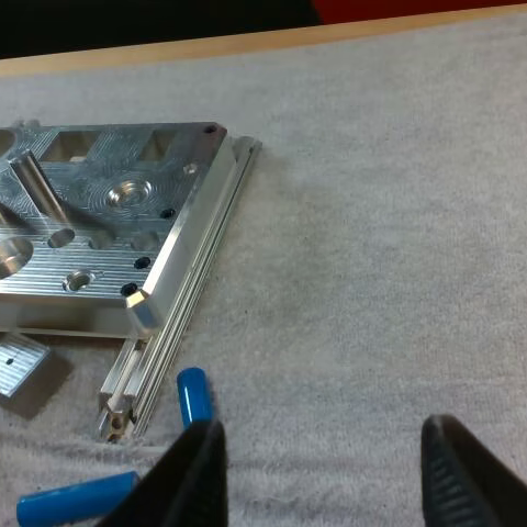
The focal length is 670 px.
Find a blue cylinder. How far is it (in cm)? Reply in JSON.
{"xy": [193, 389], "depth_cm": 39.5}
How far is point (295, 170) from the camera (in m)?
0.548
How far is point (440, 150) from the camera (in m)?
0.528
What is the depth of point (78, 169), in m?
0.504
